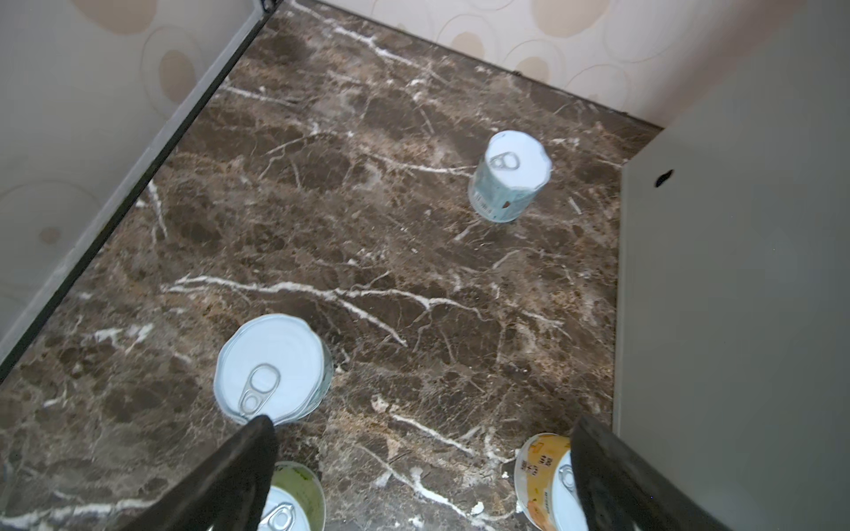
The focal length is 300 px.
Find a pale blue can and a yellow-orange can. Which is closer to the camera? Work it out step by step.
Pale blue can: at (515, 168), depth ≈ 31.8 cm
Yellow-orange can: at (544, 480), depth ≈ 23.0 cm
Depths: 23.0 < 31.8
Closer to the camera: yellow-orange can
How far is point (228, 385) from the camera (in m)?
0.210
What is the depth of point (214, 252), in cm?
30.1
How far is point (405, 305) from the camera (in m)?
0.312
